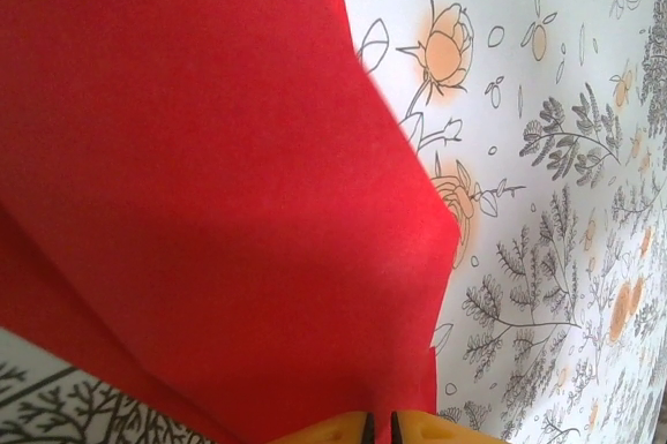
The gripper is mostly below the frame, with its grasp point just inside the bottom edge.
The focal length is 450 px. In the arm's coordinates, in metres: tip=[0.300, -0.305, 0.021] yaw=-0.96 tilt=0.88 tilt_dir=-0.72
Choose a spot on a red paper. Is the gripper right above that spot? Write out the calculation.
Red paper: pixel (211, 172)
Going straight down, the gripper lands at: (370, 423)
Error right in the picture ≈ -0.030 m
Error up in the picture ≈ 0.054 m
Picture right, in the arm's axes = (cos(yaw), sin(yaw)) = (cos(-0.96), sin(-0.96)) = (0.574, -0.819)
Picture up, in the arm's axes = (-sin(yaw), cos(yaw)) = (0.819, 0.574)
Move = error right × picture right + error up × picture up = -0.030 × (0.574, -0.819) + 0.054 × (0.819, 0.574) = (0.027, 0.056) m
Goal = tip + move = (0.300, -0.305) + (0.027, 0.056) = (0.327, -0.249) m
Distance to move = √(0.027² + 0.056²) = 0.062 m
Lined up (within 0.02 m)? 0.062 ≥ 0.02, so no
